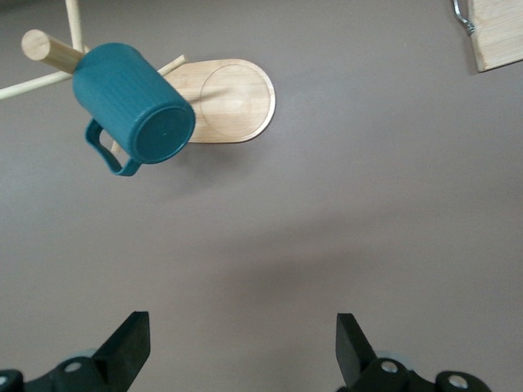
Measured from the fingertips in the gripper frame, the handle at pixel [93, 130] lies 0.169 m to the left, 0.120 m up and 0.177 m forward.
